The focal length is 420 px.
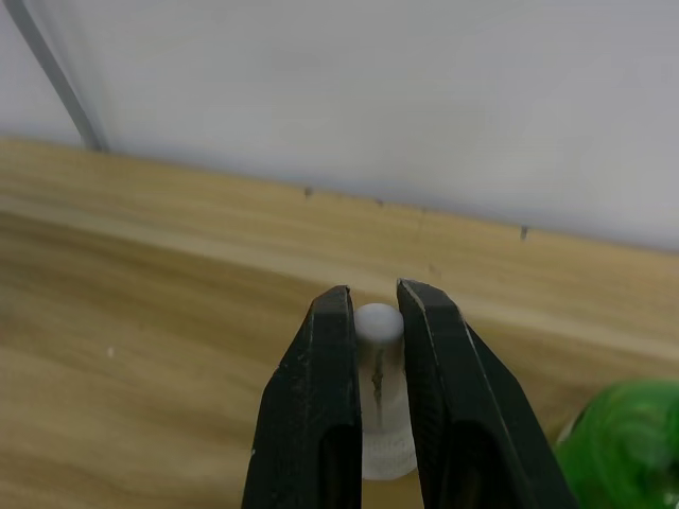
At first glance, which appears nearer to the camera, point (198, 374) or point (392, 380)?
point (392, 380)

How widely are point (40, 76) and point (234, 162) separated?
0.397ft

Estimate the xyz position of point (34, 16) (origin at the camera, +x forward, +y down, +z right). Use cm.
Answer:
(20.2, -12.0, -15.4)

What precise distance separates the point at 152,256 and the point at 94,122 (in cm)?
11.2

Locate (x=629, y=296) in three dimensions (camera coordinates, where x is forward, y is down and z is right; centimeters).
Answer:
(16.5, 1.7, 11.7)

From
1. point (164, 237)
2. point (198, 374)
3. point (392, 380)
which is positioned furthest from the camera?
point (164, 237)

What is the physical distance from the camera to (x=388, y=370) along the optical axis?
3.56 inches

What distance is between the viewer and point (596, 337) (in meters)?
0.153

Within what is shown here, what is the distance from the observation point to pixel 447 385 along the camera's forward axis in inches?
2.35

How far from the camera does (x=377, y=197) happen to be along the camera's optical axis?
210 millimetres

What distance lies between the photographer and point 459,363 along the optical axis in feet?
0.205

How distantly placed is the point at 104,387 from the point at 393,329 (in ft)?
0.374

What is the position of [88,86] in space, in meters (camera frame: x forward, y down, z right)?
(0.220, -0.092, -0.138)

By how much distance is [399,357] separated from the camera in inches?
3.48

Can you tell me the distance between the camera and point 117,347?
0.152 metres

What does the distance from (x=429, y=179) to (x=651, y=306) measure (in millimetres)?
104

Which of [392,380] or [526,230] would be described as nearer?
[392,380]

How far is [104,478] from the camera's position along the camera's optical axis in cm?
12.3

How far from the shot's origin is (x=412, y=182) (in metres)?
0.194

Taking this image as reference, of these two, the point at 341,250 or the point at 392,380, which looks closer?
the point at 392,380

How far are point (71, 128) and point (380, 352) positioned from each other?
25.4 cm

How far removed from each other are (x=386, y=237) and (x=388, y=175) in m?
0.030

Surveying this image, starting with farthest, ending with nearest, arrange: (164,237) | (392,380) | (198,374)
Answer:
(164,237), (198,374), (392,380)
